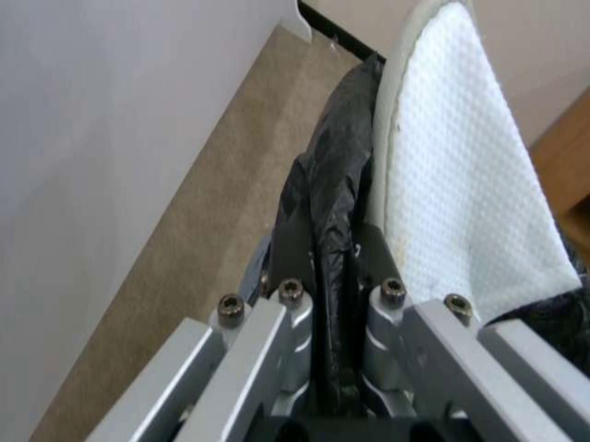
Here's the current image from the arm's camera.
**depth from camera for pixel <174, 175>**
It's about 24.2 in away.

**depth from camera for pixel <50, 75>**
It's about 9.7 in away.

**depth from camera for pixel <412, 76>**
It's about 4.8 in away.

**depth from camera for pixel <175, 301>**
It's about 22.0 in away.

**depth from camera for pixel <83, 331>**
It's about 18.2 in away.

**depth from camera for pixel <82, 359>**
It's about 18.5 in away.

